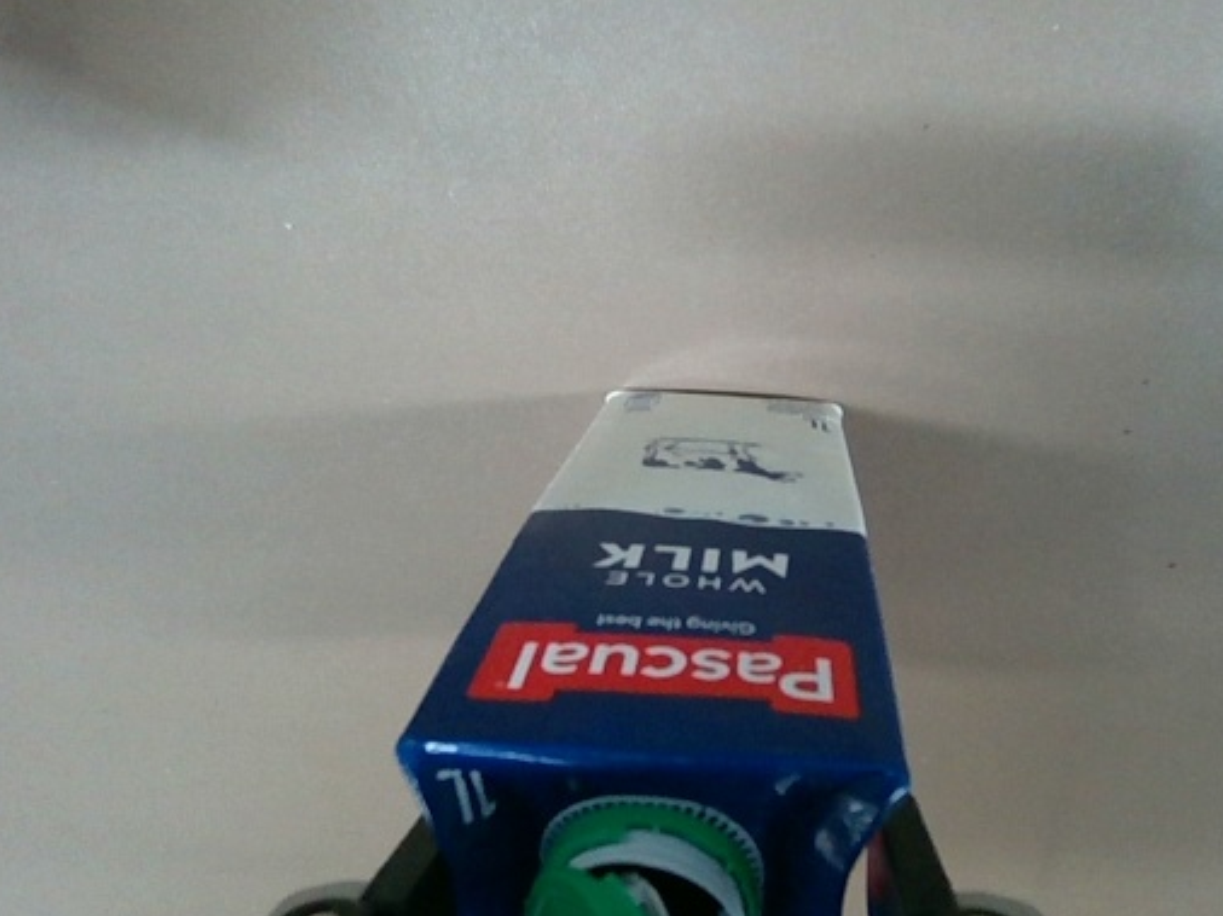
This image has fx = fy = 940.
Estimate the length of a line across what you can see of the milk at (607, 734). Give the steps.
Real size ≈ 6.9 cm
Edges: (404, 734), (902, 734)
Size in pixels = 902 − 404 = 498 px
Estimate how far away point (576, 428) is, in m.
0.305
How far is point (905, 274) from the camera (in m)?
0.283
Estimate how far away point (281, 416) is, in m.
0.307
